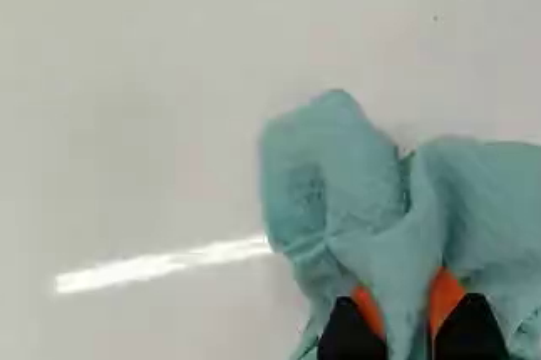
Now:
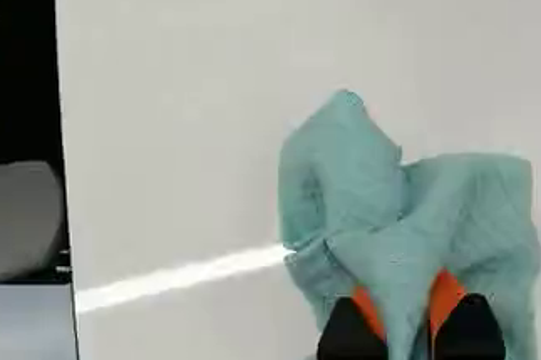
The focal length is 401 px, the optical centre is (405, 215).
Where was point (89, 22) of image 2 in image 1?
[21, 38]
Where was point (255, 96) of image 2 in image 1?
[253, 166]
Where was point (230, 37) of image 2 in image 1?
[220, 72]
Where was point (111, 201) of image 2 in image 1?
[36, 320]
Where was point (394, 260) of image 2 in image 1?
moved
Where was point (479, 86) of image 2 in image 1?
out of view
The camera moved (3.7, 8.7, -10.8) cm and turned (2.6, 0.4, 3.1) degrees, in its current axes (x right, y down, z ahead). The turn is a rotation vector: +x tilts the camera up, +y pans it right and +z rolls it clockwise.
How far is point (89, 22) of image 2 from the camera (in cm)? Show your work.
Match in image 1: (21, 38)
Lens distortion: too large to triangulate
Depth by eye ≈ 35.5 cm
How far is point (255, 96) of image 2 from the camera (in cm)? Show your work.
Match in image 1: (253, 166)
Lens distortion: small
With the camera's turn undone = (253, 166) rotated by (-2.6, -0.4, -3.1) degrees = (248, 193)
Shift in y = 193 − 96 = 97 px
Pixels from centre = 193 − 215 = -22 px
Depth = (focal length × move down − pixels from centre × move ahead) / shift = (401 × 8.7 − (-22) × (-10.8)) / 97 = (3488.7 − 237.6) / 97 = 3251.1 / 97 = 33.5 cm
